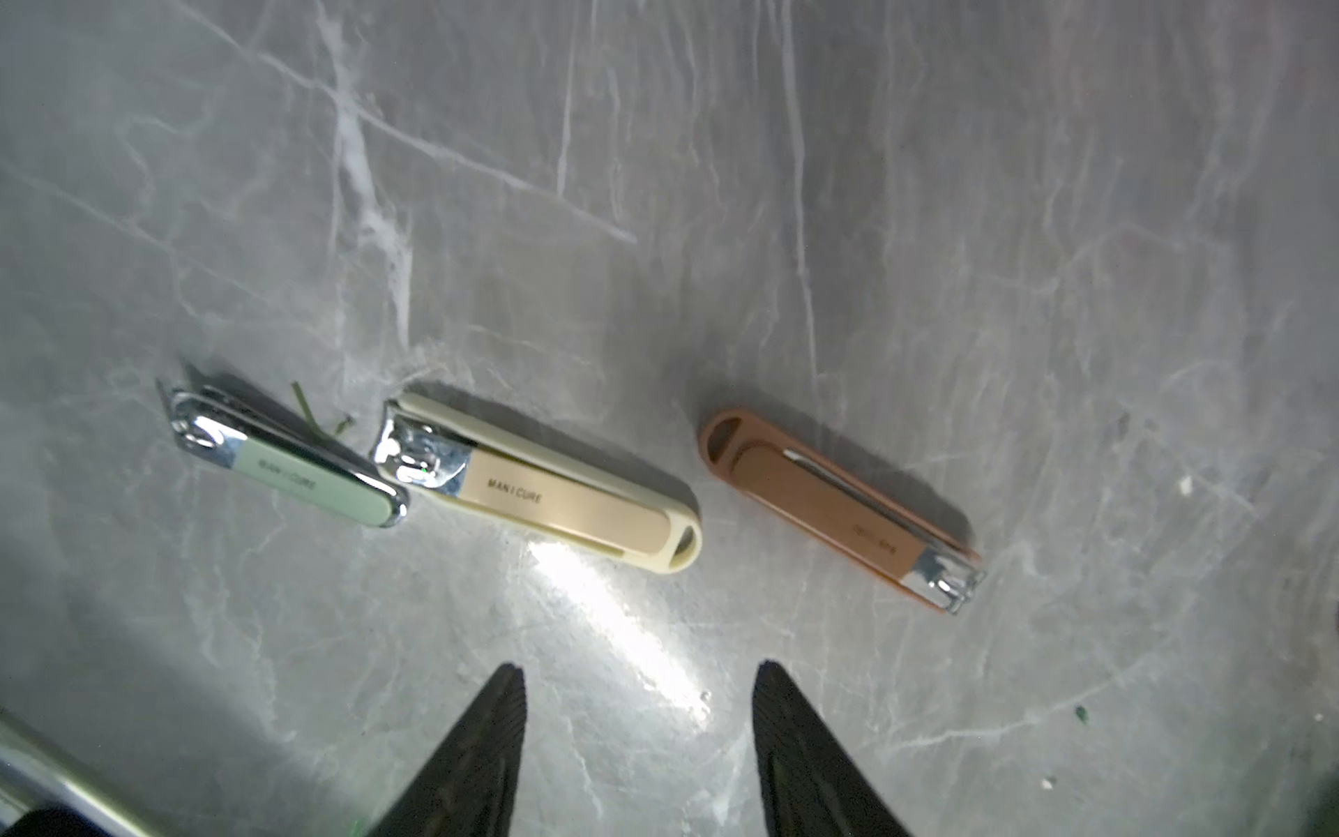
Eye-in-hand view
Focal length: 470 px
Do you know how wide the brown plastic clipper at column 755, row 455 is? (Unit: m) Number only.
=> 0.019
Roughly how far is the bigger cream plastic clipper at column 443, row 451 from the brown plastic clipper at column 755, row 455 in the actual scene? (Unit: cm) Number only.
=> 7.7
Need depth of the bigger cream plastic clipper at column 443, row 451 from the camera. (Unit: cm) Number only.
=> 11.2
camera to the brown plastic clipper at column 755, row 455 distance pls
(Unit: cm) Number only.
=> 12.2
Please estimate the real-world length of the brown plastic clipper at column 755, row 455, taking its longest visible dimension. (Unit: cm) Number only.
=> 8.5
